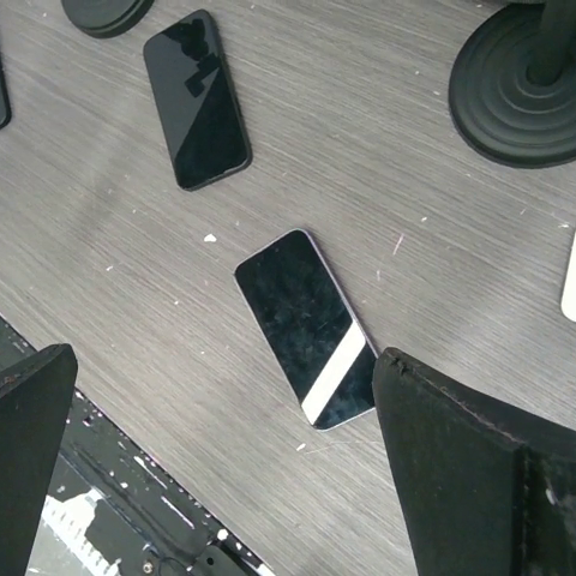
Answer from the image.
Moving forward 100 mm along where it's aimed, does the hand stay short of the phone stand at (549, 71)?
Yes.
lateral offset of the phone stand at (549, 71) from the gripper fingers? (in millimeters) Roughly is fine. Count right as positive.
196
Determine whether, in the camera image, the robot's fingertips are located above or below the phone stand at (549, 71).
Below.
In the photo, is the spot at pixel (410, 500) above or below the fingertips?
Below.
